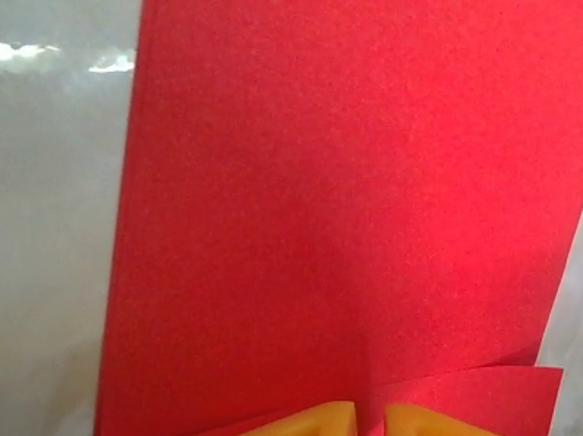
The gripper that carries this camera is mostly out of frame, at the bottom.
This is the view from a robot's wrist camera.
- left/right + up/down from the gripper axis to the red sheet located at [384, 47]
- 0.1 in right / 2.3 in up
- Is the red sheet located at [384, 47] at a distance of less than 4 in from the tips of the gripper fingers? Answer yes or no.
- yes
